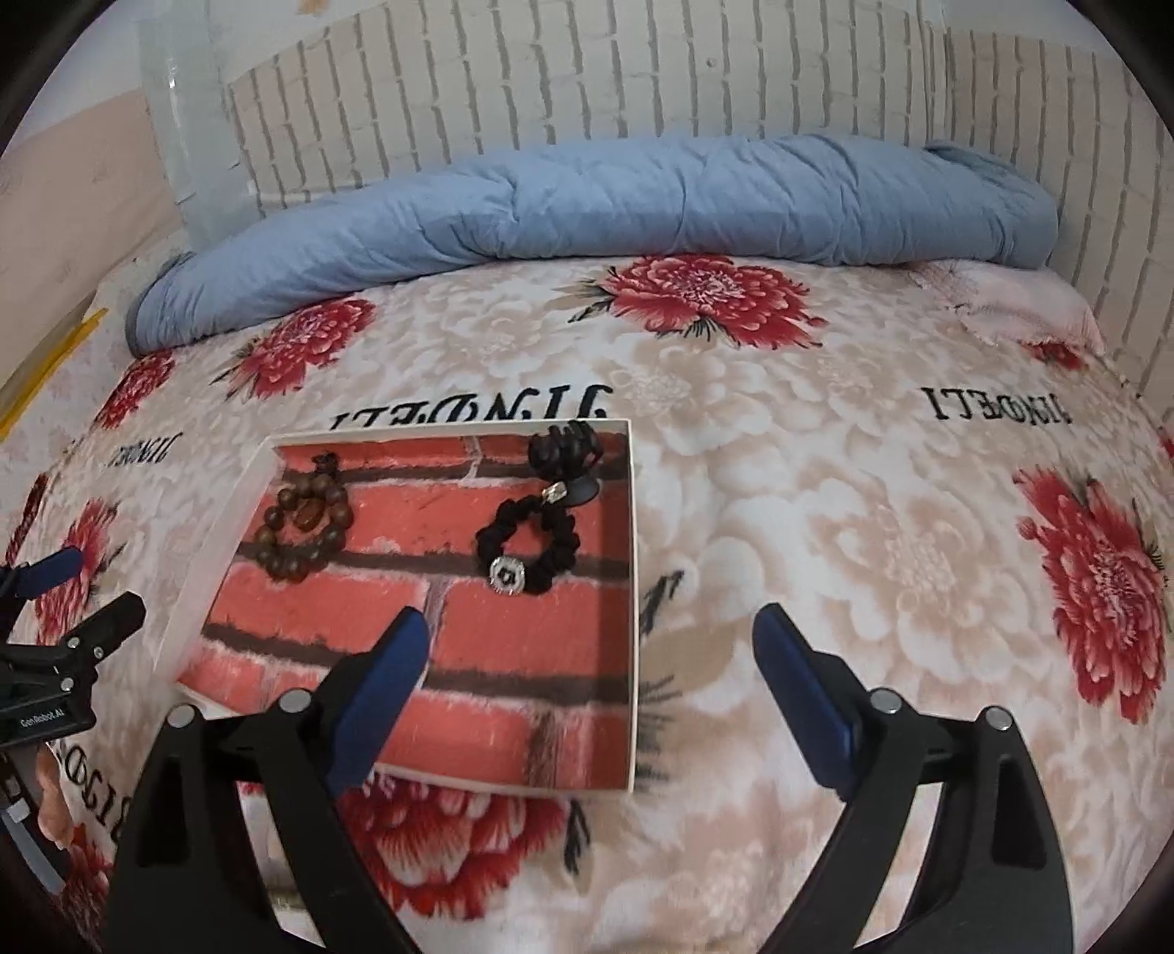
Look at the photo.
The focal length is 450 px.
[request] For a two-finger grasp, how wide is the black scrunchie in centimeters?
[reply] About 6.4 cm.
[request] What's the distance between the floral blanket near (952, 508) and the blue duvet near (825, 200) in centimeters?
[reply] 50.3 cm
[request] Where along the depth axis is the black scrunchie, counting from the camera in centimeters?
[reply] Its depth is about 26.4 cm.
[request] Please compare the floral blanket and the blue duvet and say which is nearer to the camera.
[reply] The floral blanket is nearer.
